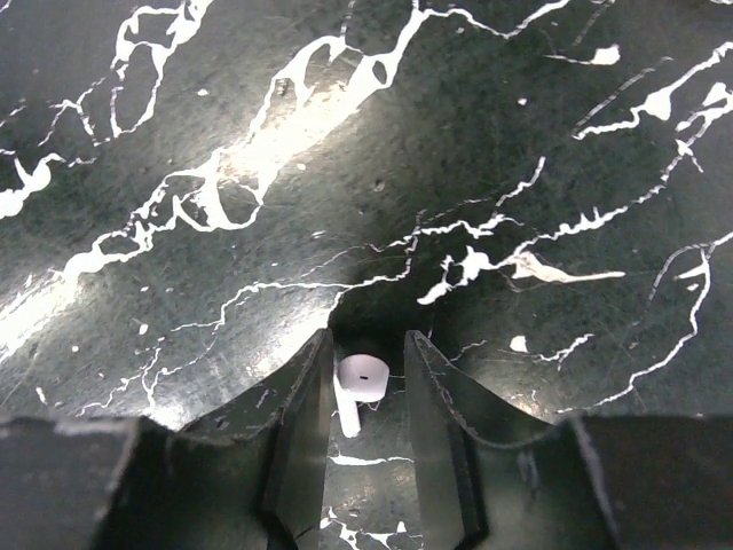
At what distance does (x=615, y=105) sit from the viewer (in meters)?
0.131

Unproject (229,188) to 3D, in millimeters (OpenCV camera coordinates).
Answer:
(-47, -30, 149)

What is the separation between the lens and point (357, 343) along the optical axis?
15.5 cm

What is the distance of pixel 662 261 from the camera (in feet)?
0.454

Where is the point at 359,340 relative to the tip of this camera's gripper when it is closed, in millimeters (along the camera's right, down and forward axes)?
(-2, 2, 5)

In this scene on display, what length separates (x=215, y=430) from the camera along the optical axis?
0.233ft

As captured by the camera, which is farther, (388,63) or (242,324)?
(242,324)

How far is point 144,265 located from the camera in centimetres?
15.8

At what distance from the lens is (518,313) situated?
0.147 metres

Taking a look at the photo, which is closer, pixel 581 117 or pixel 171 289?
pixel 581 117

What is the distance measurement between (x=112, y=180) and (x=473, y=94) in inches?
4.84

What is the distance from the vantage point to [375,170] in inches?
5.61

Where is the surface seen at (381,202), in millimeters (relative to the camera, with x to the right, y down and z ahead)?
(4, -25, 144)

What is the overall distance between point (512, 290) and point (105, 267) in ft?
0.465

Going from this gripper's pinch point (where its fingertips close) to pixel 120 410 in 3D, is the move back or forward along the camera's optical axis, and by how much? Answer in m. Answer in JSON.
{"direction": "forward", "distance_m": 0.022}

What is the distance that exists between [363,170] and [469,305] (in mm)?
56

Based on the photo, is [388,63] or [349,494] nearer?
[388,63]

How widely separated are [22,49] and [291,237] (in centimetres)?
10.8

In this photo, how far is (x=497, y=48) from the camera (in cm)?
13.1

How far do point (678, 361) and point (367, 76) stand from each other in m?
0.135

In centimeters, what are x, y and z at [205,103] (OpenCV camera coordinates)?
(-5.3, -5.7, 14.4)

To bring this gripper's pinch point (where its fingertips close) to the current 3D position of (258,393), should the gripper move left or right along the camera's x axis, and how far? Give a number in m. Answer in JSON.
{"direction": "left", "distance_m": 0.021}

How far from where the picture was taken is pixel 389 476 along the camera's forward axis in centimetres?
16.4

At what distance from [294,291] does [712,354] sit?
0.452ft

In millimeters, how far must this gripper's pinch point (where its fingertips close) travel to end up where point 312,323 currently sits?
20
